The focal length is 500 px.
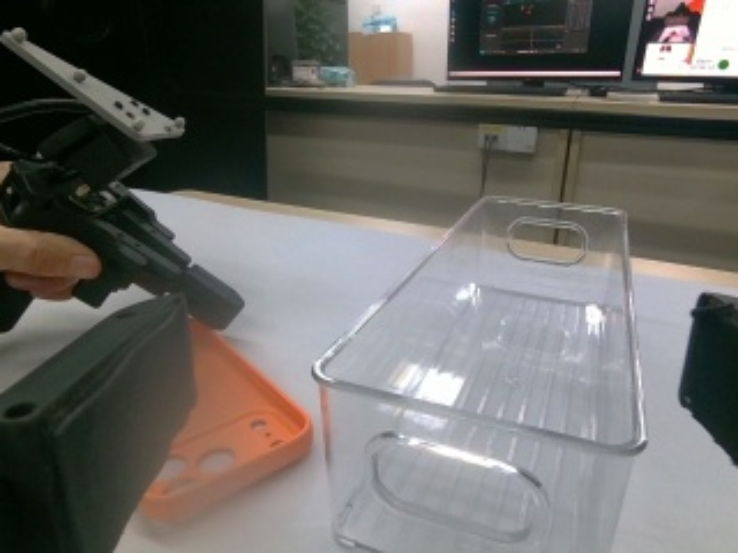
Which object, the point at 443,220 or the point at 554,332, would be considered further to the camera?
the point at 443,220

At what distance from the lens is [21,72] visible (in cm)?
130.7

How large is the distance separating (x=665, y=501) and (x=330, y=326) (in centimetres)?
21.4

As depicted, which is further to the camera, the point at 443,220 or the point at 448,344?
the point at 443,220

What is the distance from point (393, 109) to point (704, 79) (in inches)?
39.30

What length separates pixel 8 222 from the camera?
26.1 cm

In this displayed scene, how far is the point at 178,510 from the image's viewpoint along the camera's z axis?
0.193 meters

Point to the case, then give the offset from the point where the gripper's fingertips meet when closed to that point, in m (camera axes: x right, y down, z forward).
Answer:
(238,425), offset (-0.077, 0.066, 0.135)

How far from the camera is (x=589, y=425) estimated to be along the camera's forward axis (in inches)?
9.58

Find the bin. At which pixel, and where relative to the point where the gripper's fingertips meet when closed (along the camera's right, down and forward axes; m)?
(480, 346), offset (0.057, 0.038, 0.201)

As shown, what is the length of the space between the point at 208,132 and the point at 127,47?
0.352 metres

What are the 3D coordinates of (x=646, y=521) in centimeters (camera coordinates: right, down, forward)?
(11.1, 9.8, 19.3)

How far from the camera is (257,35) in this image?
136.2 cm

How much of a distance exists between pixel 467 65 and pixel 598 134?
25.36 inches

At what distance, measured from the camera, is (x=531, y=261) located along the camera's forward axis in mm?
384

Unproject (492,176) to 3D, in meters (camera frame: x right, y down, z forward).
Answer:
(0.383, -0.310, 1.532)

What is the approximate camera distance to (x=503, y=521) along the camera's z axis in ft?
0.496

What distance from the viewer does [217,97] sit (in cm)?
147.2

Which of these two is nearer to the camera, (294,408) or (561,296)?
(294,408)
